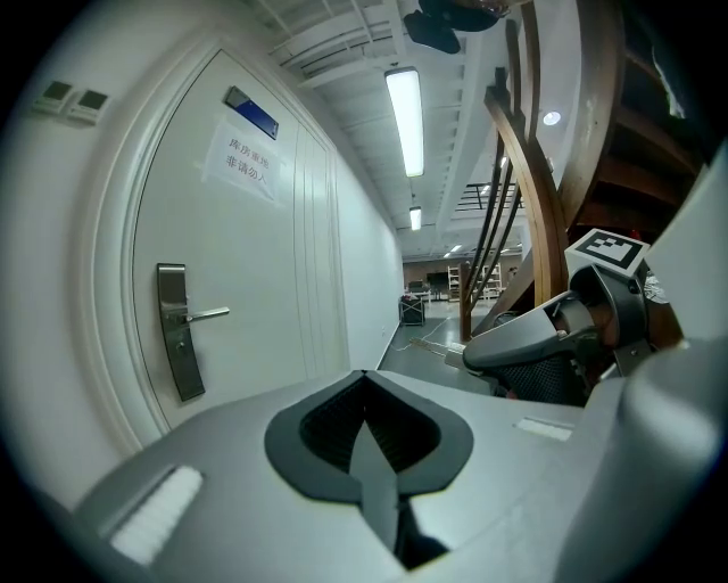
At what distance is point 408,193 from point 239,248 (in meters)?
2.691

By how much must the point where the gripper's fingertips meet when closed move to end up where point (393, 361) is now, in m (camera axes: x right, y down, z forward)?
(0.355, 0.877, 1.958)

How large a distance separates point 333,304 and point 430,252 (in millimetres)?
4012

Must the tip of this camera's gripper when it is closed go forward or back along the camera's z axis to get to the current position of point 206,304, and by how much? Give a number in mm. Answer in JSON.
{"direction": "forward", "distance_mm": 244}

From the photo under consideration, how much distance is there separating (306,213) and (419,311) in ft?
10.349

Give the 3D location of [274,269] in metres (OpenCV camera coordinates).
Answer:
(-0.332, -0.070, 0.594)

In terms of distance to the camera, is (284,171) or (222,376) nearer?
(222,376)

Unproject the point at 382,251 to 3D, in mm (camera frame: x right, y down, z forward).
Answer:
(261, -528, 2397)

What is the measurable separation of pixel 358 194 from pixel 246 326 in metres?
1.519

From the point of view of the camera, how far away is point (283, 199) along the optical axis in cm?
63.2

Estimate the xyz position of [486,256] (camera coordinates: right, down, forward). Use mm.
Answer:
(1207, -312, 1485)

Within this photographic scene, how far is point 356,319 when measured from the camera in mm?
1313

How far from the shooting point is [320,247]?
0.887m

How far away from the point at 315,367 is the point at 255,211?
2.369ft

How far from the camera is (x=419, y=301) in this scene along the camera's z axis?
3.466 meters

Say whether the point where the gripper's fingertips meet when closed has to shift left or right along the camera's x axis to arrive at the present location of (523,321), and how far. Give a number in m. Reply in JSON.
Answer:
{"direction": "right", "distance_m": 0.109}

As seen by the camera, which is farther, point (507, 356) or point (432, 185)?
point (432, 185)

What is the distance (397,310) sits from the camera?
3463 millimetres

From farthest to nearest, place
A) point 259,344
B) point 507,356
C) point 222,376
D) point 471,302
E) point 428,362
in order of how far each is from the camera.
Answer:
point 471,302 → point 428,362 → point 259,344 → point 222,376 → point 507,356

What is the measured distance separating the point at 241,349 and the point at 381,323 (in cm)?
174.0

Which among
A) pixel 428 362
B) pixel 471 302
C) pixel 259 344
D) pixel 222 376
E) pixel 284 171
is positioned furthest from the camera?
pixel 471 302

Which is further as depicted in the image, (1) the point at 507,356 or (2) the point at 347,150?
(2) the point at 347,150

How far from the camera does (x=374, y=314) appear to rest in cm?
181.3

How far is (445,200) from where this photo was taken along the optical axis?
2452 millimetres

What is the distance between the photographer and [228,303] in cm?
41.6

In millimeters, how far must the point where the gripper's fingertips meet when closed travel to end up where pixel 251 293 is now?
538

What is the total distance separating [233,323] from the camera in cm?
42.7
